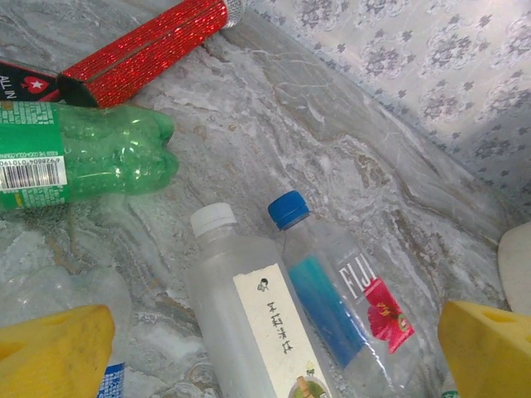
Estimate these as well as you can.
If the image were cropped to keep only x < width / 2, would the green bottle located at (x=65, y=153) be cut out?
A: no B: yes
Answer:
A
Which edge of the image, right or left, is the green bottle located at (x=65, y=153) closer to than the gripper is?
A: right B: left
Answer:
B
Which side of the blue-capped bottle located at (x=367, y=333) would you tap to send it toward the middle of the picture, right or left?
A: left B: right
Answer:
B
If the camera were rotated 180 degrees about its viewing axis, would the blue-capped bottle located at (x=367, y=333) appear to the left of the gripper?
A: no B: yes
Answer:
B
